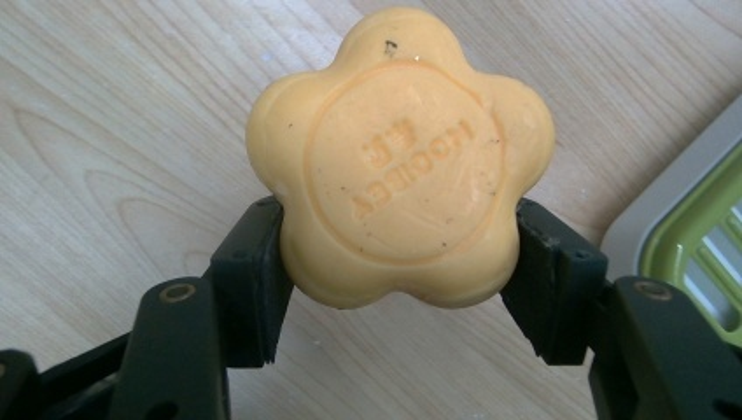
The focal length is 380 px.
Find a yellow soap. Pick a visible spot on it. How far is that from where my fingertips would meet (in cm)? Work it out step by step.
Where the fingertips would meet: pixel (400, 231), depth ~ 11.2 cm
Yellow soap: pixel (399, 140), depth ~ 7.0 cm
Ahead = object depth - fingertip depth = 7.0 - 11.2 = -4.2 cm
Right of the fingertips ~ -0.3 cm
Down from the fingertips ~ -1.9 cm
Straight-line distance = sqrt(ahead**2 + right**2 + down**2) = sqrt((-4.2)**2 + (-0.3)**2 + (-1.9)**2) = 4.6 cm
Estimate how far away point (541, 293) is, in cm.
7.6
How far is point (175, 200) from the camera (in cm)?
13.8
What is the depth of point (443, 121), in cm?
7.0
